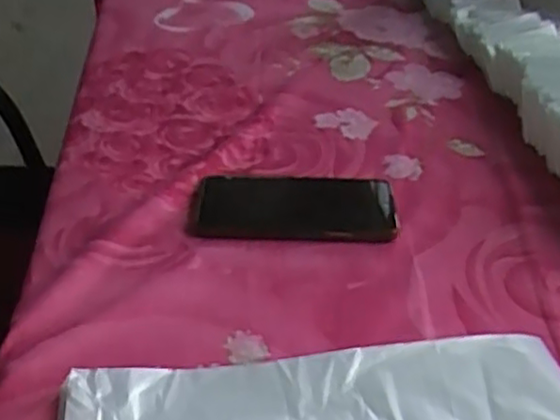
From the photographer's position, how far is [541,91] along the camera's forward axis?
62.3 centimetres

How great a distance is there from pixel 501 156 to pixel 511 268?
6.09 inches

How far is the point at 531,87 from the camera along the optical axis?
633mm

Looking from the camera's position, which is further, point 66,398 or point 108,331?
point 108,331

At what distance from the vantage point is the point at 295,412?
1.332 ft

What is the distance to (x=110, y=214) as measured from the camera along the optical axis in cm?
56.2

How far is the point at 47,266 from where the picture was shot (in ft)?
1.706

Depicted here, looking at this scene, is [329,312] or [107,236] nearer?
[329,312]

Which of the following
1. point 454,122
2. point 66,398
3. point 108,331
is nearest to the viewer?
point 66,398

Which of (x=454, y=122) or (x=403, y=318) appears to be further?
(x=454, y=122)

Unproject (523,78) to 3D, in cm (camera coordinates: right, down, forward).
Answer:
(22.9, -12.3, 64.1)

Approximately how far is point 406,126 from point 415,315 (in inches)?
9.63

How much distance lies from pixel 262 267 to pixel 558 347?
0.213 metres

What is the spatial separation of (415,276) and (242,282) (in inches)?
5.07

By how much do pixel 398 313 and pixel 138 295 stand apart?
18.4cm

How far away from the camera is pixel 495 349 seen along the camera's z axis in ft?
1.442

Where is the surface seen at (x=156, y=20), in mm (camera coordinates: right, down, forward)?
(-144, -221, 805)

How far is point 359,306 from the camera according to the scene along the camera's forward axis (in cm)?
48.8

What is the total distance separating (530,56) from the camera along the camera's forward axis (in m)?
0.667

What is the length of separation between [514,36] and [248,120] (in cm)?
29.0

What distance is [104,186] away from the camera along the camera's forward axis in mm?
591

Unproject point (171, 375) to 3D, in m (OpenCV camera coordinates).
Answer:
(-0.066, 0.101, 0.422)

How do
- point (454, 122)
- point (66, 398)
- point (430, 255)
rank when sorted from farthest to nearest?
point (454, 122), point (430, 255), point (66, 398)
